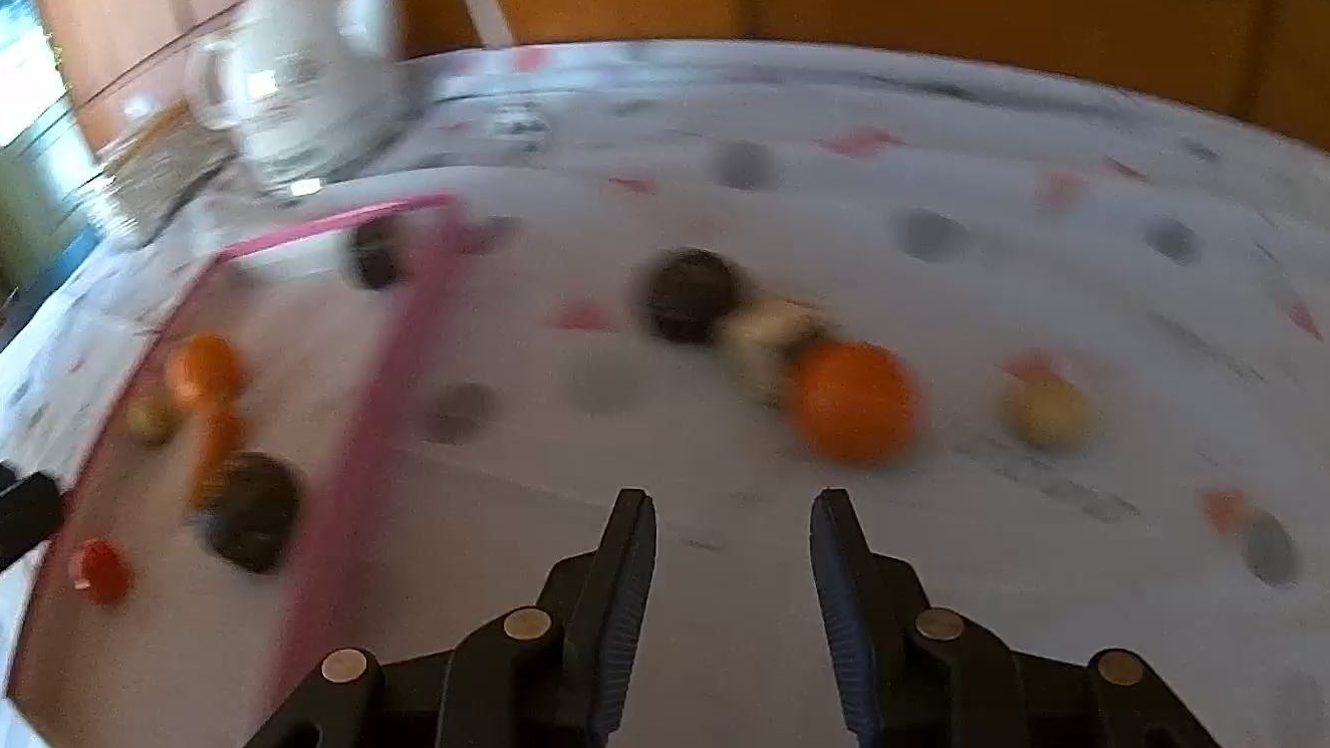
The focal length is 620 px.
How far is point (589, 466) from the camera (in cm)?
19.6
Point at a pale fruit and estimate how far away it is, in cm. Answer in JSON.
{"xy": [769, 337], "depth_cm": 19.7}
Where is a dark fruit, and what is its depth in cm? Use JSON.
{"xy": [690, 294], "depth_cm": 22.7}
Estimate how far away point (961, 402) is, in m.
0.209
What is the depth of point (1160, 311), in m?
0.229
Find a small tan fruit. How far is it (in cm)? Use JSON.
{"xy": [1046, 409], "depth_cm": 18.4}
